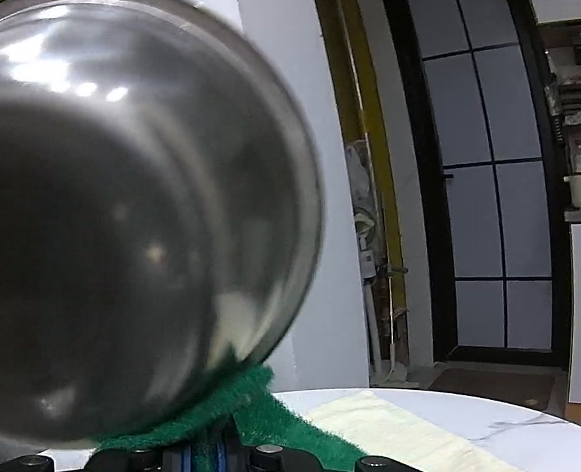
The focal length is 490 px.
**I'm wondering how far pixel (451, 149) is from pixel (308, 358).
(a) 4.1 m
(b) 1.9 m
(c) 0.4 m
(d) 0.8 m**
(b)

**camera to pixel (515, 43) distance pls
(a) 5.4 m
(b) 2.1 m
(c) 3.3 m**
(b)

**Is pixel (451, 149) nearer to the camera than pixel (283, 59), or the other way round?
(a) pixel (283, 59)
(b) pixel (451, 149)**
(a)

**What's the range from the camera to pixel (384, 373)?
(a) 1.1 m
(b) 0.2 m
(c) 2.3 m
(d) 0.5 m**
(c)

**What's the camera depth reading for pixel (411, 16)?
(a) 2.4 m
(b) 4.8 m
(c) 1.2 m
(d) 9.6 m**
(a)

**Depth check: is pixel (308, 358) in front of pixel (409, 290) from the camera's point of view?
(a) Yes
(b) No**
(a)

